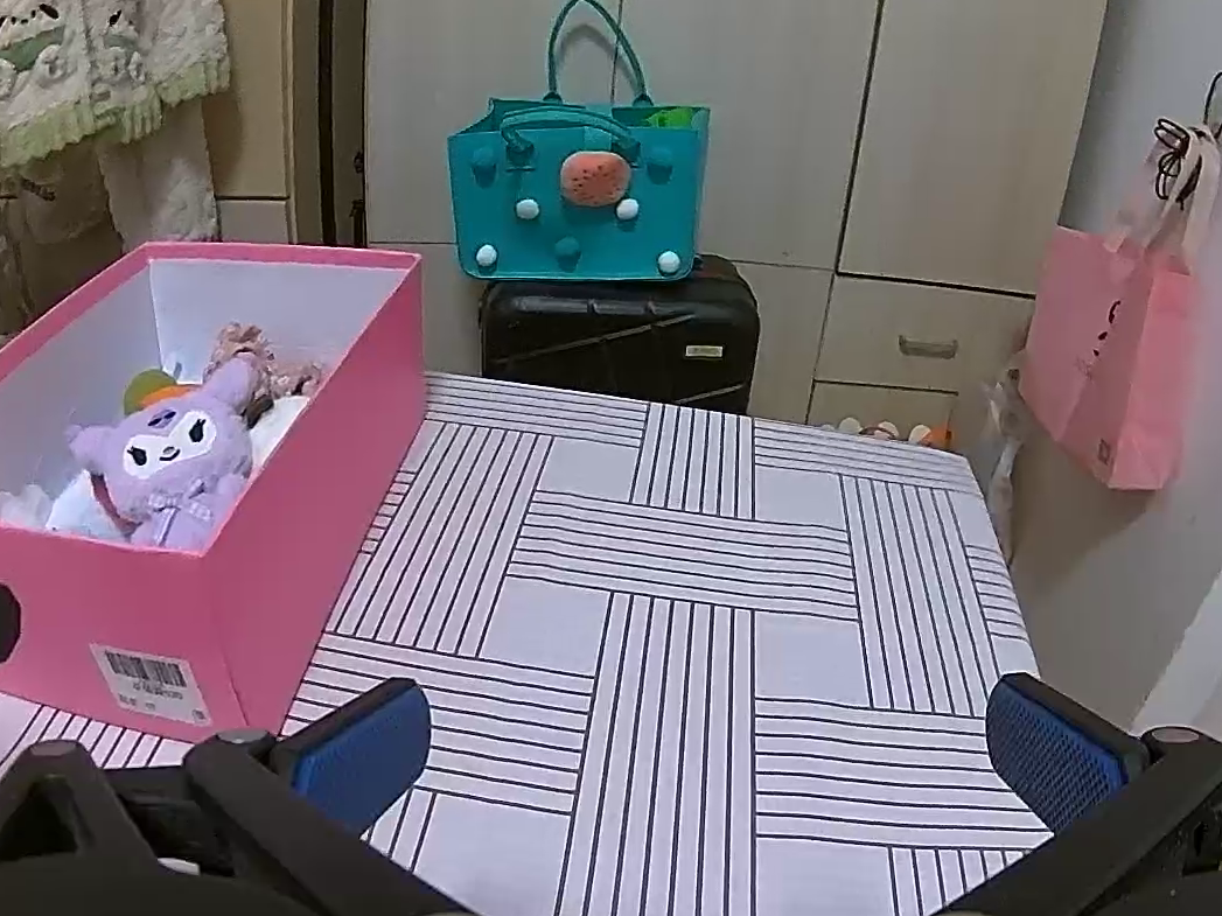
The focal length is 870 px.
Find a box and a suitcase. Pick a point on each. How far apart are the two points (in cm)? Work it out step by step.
Box: pixel (163, 641), depth ≈ 26.1 cm
Suitcase: pixel (662, 341), depth ≈ 104.3 cm
Gap across the image ≈ 27.1 cm
Depth gap = 104.3 - 26.1 = 78.2 cm
Distance = sqrt(gap across the image^2 + depth gap^2) = sqrt(27.1^2 + 78.2^2) = 82.8 cm
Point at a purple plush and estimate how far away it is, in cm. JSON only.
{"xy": [176, 462], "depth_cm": 33.7}
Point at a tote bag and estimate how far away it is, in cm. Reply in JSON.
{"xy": [1116, 299], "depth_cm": 93.5}
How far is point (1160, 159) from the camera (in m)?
0.863
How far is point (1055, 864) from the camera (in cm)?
6.9
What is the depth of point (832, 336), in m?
1.301
